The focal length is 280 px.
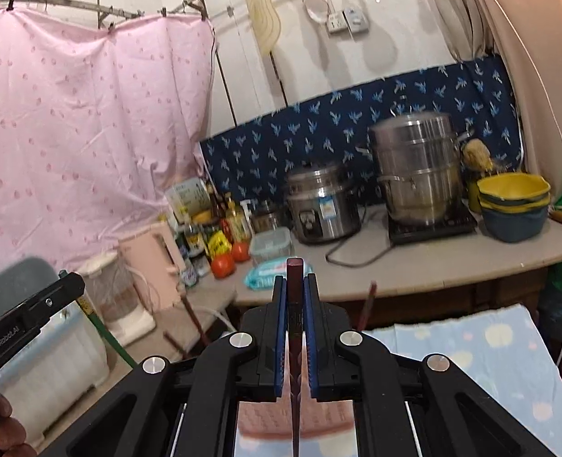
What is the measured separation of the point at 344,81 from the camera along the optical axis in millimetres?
1099

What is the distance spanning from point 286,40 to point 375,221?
0.92 metres

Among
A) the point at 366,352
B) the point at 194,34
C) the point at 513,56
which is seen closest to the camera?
the point at 366,352

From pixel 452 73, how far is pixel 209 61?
1.14 meters

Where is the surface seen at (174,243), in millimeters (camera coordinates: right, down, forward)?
(-304, 45, 766)

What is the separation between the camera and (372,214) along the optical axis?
3.707 feet

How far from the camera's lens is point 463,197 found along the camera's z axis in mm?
847

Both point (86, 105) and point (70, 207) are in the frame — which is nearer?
point (70, 207)

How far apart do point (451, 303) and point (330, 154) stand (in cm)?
75.3

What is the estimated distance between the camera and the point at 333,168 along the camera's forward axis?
92.9 cm

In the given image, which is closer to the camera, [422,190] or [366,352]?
[366,352]

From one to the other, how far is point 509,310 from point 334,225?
2.066ft

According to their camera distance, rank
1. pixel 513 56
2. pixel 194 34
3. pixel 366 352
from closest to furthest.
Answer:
pixel 366 352 → pixel 513 56 → pixel 194 34

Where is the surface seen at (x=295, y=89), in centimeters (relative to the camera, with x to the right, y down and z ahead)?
(6.1, -64.0, 118.5)

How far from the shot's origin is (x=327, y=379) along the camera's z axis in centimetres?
6.6

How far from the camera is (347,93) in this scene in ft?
3.32

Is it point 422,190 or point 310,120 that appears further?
point 310,120

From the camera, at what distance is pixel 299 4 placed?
39.85 inches

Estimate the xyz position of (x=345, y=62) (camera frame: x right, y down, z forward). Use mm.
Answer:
(278, -731, 1064)

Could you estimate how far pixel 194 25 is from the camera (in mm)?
1073

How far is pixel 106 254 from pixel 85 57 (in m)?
0.74

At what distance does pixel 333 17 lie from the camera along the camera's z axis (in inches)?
37.91

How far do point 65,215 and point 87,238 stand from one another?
0.11 m
